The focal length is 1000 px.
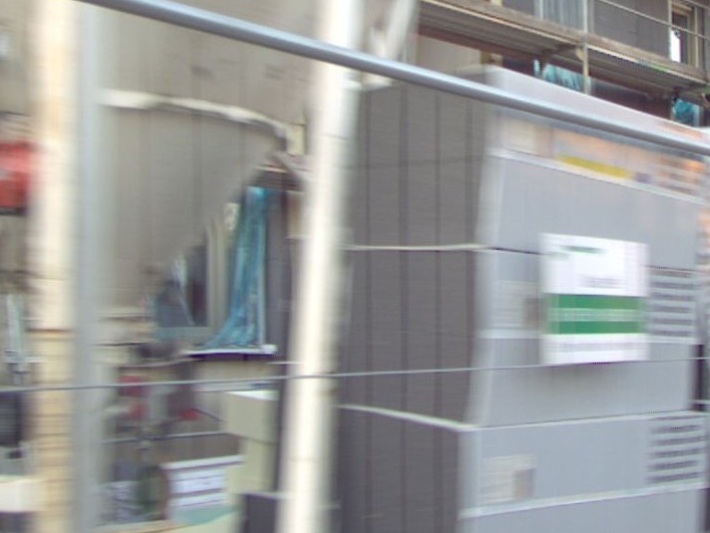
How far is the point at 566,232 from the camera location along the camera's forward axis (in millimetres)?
2473

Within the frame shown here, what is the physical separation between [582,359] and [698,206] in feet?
2.37

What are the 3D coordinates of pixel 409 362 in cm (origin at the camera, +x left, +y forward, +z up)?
(-14, 250, -23)

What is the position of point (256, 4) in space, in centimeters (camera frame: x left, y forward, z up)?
(16, 164, 41)

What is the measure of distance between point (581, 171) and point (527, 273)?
0.30 meters

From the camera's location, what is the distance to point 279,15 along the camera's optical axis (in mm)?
1612

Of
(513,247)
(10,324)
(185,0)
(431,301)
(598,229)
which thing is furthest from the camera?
(10,324)

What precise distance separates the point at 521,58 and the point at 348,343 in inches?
33.5

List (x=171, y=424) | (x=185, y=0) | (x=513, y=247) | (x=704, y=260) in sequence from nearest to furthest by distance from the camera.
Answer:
(x=185, y=0), (x=513, y=247), (x=704, y=260), (x=171, y=424)

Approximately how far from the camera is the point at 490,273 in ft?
7.61

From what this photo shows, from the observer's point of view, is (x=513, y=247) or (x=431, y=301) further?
(x=513, y=247)

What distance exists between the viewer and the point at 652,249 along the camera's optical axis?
2.75 metres

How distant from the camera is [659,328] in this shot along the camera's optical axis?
2804 mm

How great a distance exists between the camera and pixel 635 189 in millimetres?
2706

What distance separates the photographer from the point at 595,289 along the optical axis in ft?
8.28

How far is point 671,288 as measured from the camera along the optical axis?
2.83m

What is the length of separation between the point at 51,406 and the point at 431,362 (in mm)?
1263

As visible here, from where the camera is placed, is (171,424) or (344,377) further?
(171,424)

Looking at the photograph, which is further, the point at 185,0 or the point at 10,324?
the point at 10,324

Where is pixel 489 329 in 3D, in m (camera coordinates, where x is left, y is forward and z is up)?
(-0.31, 2.27, -0.14)

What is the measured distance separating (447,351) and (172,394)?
1393mm

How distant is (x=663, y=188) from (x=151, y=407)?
5.97ft

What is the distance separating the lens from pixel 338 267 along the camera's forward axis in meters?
2.72
